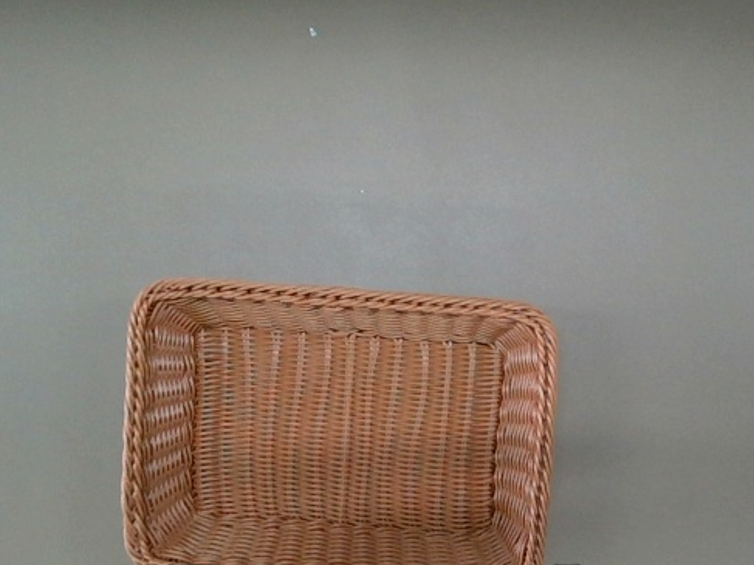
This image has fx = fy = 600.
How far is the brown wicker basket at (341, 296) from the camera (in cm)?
48.1
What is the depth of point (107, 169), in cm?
53.3
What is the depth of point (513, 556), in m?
0.503
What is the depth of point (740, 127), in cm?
53.6
